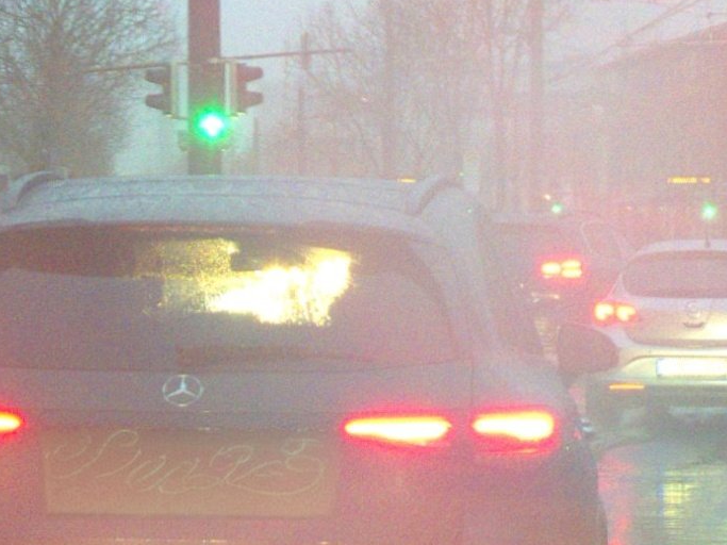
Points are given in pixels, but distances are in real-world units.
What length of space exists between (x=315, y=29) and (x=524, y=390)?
88 centimetres

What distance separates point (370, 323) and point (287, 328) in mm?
184

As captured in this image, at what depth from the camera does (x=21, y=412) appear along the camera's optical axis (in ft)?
25.4

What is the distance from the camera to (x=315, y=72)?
768 cm

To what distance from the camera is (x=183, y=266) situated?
771 centimetres

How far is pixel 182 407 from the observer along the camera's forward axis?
25.3ft

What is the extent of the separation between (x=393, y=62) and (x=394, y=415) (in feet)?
2.44

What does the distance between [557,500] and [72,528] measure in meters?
1.02

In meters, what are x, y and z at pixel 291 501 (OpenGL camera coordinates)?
(-0.15, -0.48, -7.66)

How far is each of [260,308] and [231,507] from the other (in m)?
0.42

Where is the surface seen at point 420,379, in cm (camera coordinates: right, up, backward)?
(12, -23, -774)

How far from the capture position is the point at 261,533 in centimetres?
771

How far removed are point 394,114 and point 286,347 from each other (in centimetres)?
54

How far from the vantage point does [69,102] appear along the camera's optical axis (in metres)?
7.83

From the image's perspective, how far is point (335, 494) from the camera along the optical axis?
7.71 m

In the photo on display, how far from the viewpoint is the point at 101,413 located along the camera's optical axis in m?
7.74

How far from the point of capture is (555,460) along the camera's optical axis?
782cm

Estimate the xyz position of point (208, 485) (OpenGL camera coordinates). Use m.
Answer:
(-0.33, -0.45, -7.69)
